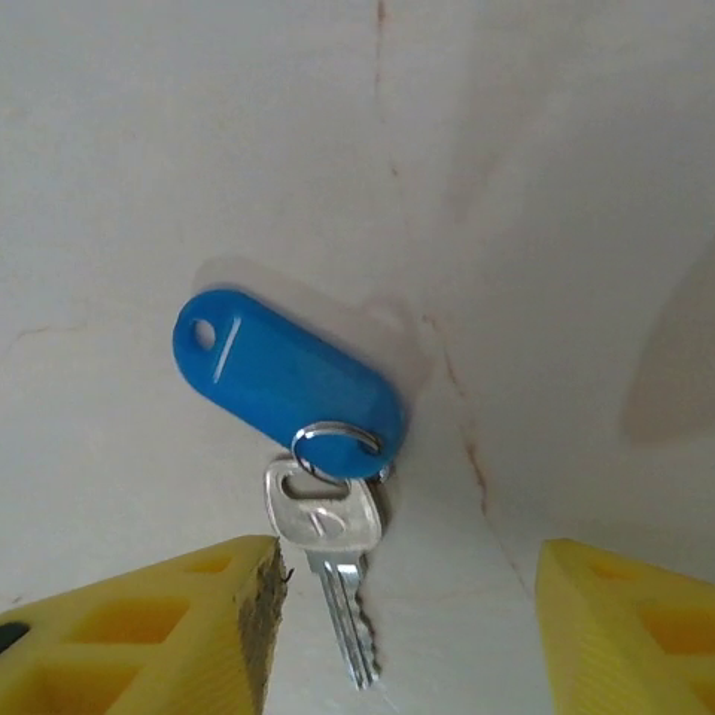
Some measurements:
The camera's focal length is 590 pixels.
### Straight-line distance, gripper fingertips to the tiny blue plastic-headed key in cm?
~4.2 centimetres.

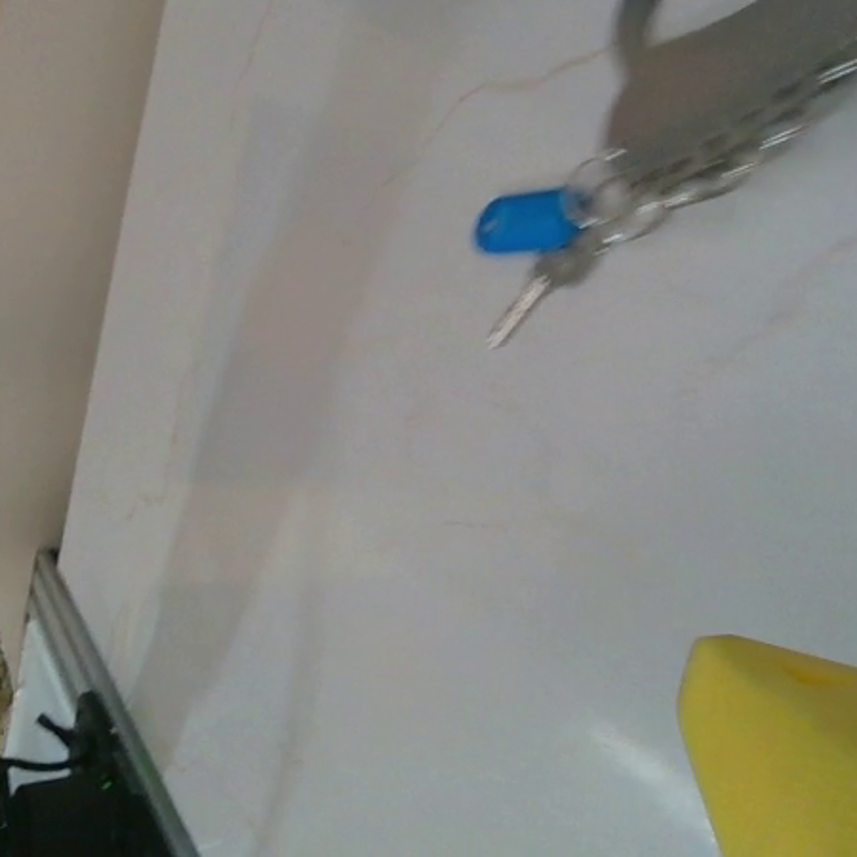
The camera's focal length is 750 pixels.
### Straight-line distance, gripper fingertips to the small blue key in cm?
~19.8 centimetres.

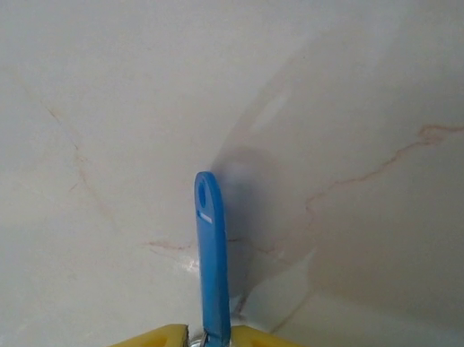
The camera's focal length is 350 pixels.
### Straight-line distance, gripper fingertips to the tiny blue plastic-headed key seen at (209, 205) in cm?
~3.6 centimetres.

